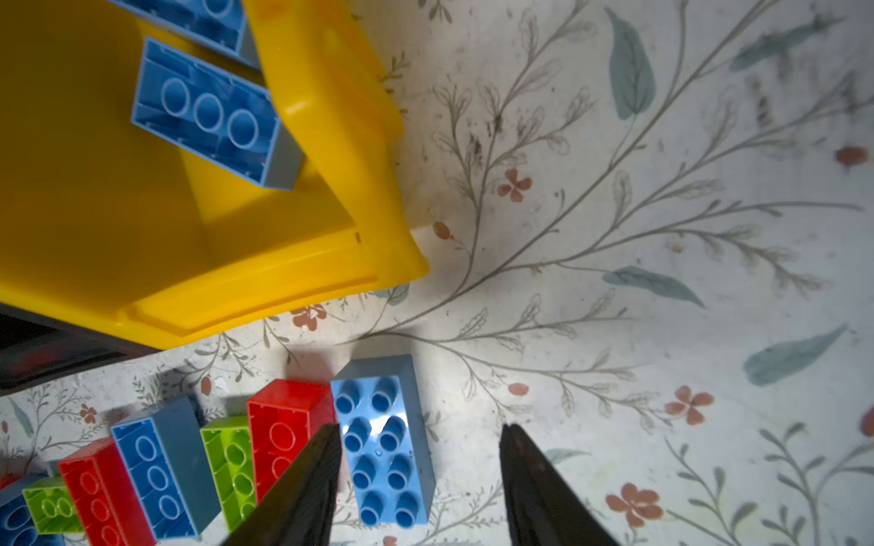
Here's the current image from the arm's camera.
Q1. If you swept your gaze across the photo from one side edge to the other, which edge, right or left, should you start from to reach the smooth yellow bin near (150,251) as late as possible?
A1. right

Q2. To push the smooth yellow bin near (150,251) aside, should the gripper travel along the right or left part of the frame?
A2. left

